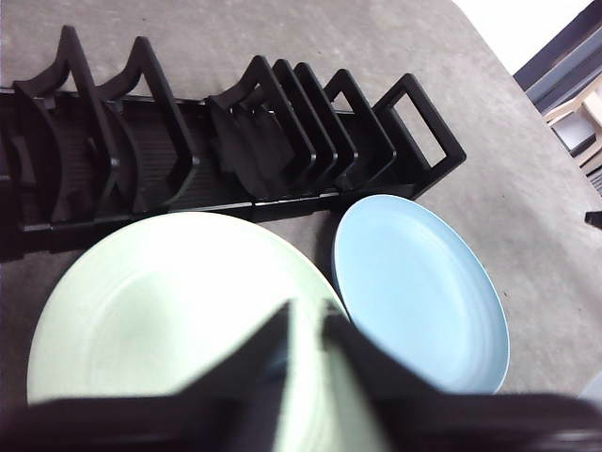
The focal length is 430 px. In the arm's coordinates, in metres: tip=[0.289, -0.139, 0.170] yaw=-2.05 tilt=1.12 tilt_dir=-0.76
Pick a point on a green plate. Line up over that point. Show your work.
Green plate: at (170, 312)
Going straight down, the gripper lands at: (170, 434)
Offset right in the picture ≈ -0.015 m
Offset up in the picture ≈ 0.071 m
Picture right, in the arm's axes = (cos(yaw), sin(yaw)) = (cos(-2.05), sin(-2.05)) = (-0.461, -0.887)
Picture up, in the arm's axes = (-sin(yaw), cos(yaw)) = (0.887, -0.461)
Move = offset right × picture right + offset up × picture up = -0.015 × (-0.461, -0.887) + 0.071 × (0.887, -0.461) = (0.070, -0.019) m
New position = tip + move = (0.289, -0.139) + (0.070, -0.019) = (0.359, -0.158) m
Distance to move = √(0.070² + (-0.019)²) = 0.073 m
Lined up to begin with (within 0.02 m)? 0.073 ≥ 0.02, so no
